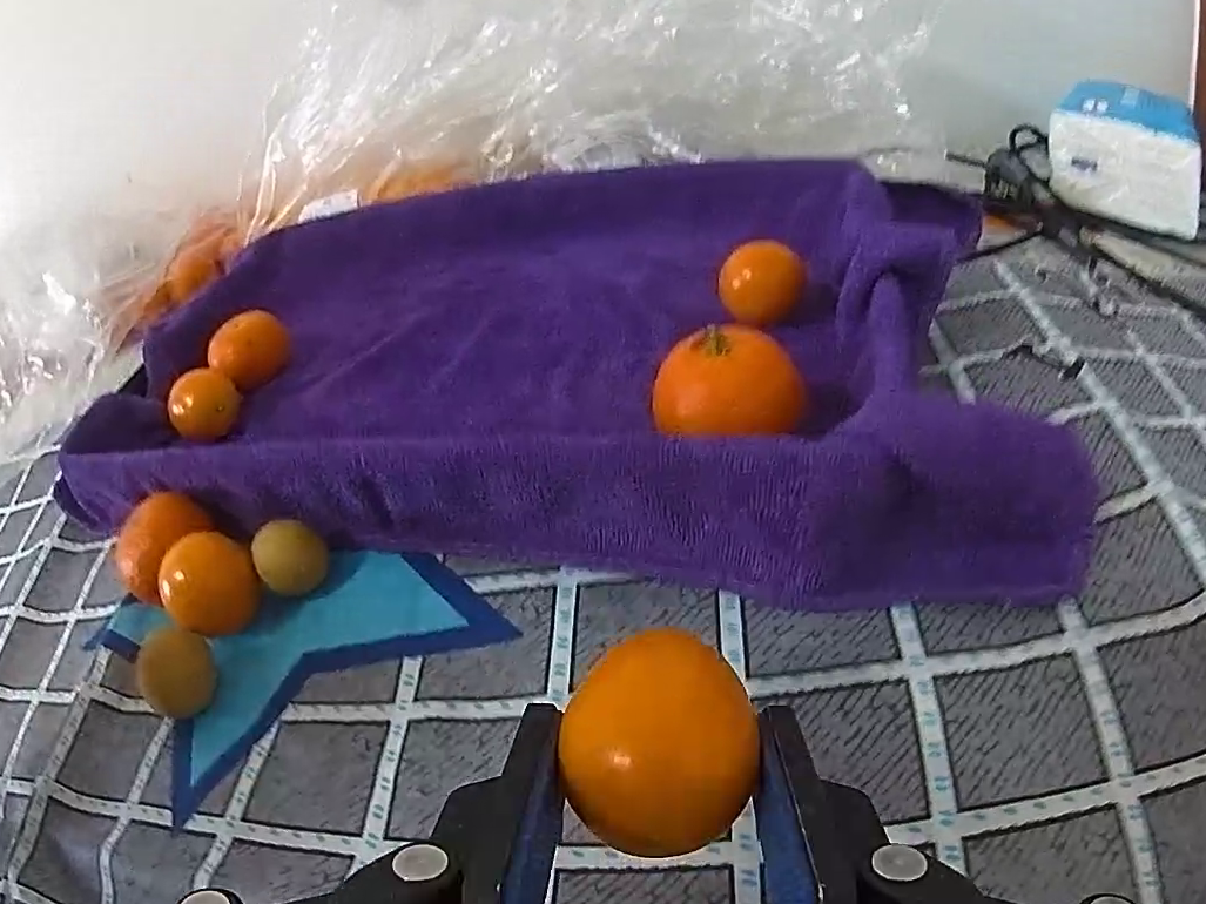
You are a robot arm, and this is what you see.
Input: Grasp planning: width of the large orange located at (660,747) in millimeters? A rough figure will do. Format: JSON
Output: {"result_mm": 30}
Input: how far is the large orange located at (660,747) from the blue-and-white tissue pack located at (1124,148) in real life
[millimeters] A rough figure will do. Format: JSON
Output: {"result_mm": 379}
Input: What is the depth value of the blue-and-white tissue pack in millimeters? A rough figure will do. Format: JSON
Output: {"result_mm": 276}
